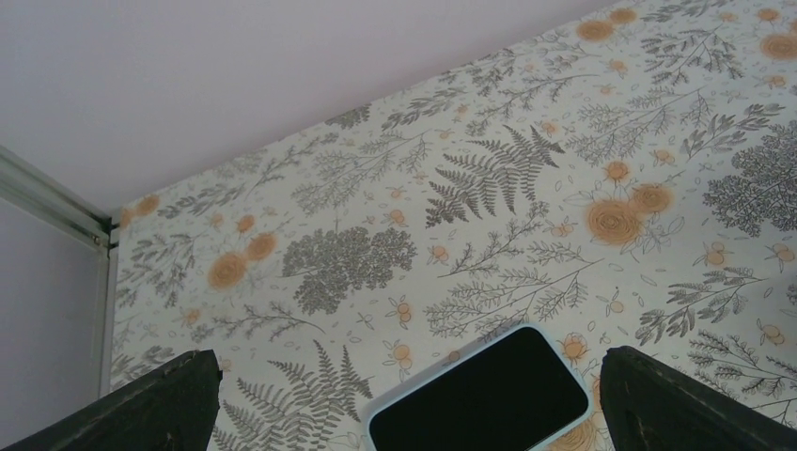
Horizontally, the light blue phone case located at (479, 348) is offset from the gripper to the right.
The forward offset of the light blue phone case from the gripper's fingertips along the tool axis is 17.6 centimeters.
